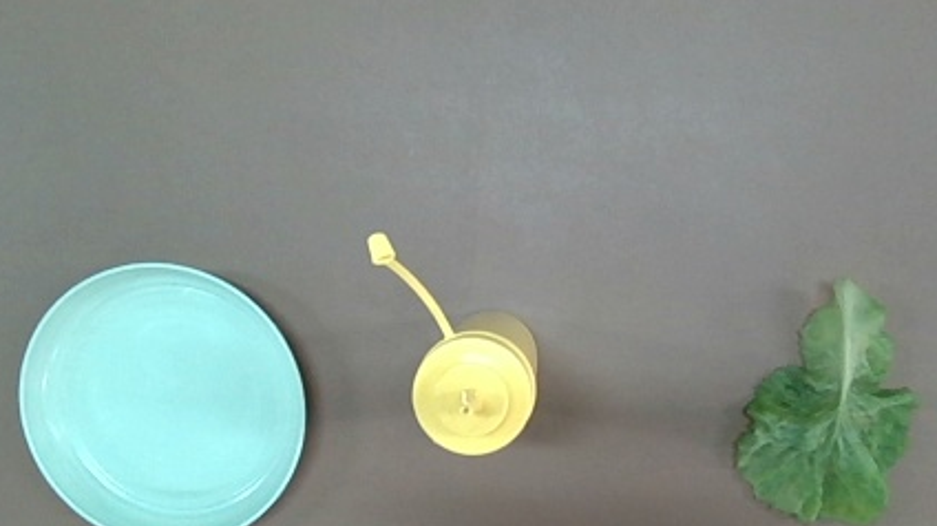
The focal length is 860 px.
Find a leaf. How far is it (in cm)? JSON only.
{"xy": [832, 416], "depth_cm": 58.1}
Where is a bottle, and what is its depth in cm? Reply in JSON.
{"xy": [474, 387], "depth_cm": 43.4}
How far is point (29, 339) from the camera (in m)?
0.602
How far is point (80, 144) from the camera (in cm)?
58.1
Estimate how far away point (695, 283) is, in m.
0.587
